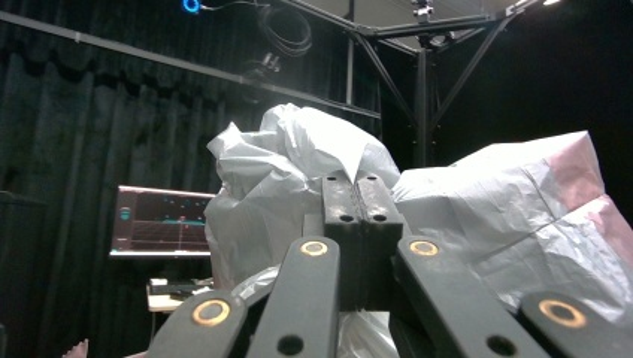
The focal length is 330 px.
Q1. I need to know: is the spot at (509, 54) nearer the camera than the spot at (606, 97) is? Return a boolean.
A1. false

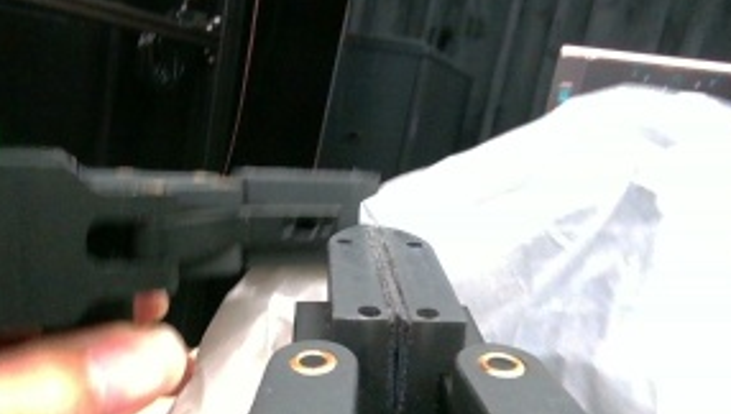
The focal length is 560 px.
Q2. I need to know: is the spot at (31, 29) nearer the camera than the spot at (609, 77) is? Return a boolean.
A2. true

